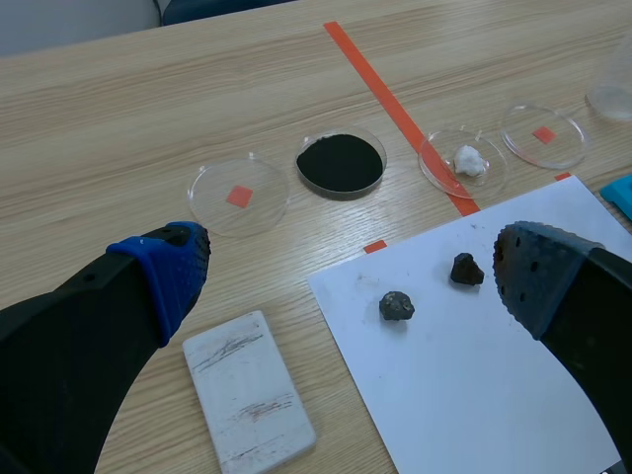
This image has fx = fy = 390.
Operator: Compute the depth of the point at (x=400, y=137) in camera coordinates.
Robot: 40.4 cm
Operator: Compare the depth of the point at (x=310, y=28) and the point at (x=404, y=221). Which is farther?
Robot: The point at (x=310, y=28)
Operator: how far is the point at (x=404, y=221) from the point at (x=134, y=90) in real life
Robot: 32.3 cm
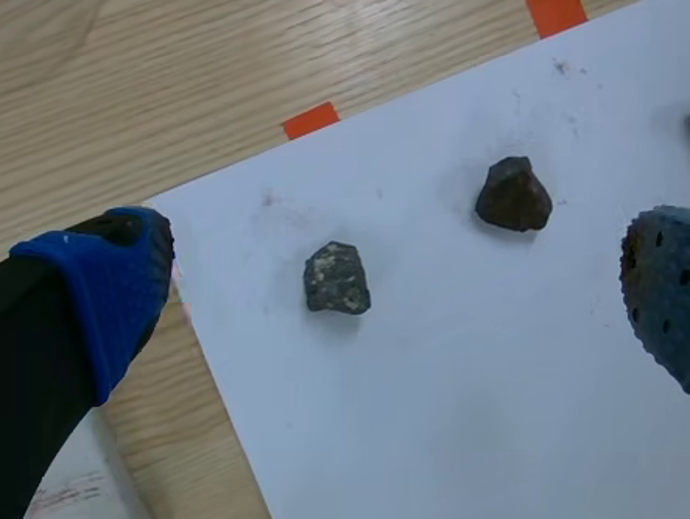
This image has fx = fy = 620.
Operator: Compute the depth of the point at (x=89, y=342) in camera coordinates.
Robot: 9.3 cm
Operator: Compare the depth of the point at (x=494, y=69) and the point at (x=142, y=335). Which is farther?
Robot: The point at (x=494, y=69)
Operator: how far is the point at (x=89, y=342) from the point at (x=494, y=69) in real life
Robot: 18.1 cm
